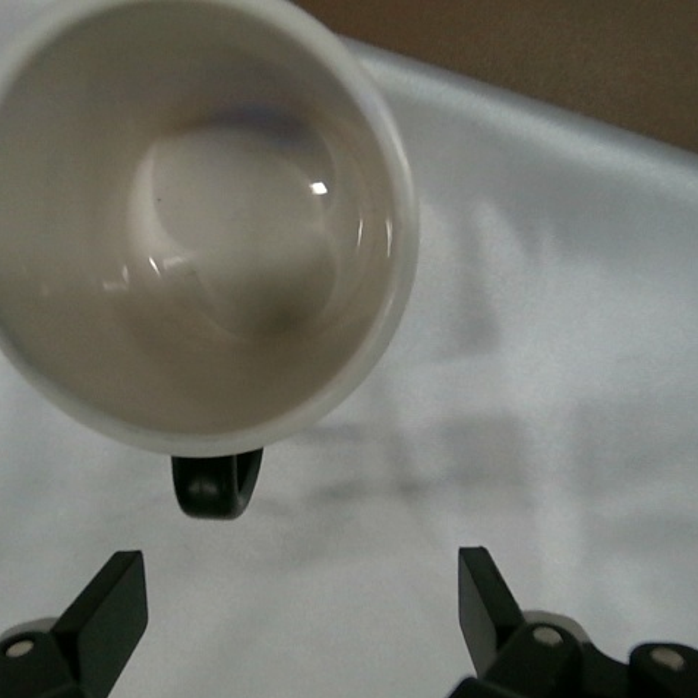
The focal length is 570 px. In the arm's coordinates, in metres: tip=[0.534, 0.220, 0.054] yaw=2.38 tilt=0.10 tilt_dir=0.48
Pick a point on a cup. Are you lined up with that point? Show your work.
Cup: at (185, 208)
Spot straight below the gripper: (315, 477)
Gap right in the image ≈ -0.044 m
Gap up in the image ≈ 0.101 m
Image right, in the arm's axes = (cos(yaw), sin(yaw)) = (cos(2.38), sin(2.38)) = (-0.724, 0.690)
Image up, in the arm's axes = (-sin(yaw), cos(yaw)) = (-0.690, -0.724)
Move = gap right · image right + gap up · image up = -0.044 · (-0.724, 0.690) + 0.101 · (-0.690, -0.724) = (-0.038, -0.103) m
Target = tip + move = (0.534, 0.220) + (-0.038, -0.103) = (0.496, 0.117) m
Length of the move = √((-0.038)² + (-0.103)²) = 0.110 m
Lined up (within 0.02 m)? 0.110 ≥ 0.02, so no
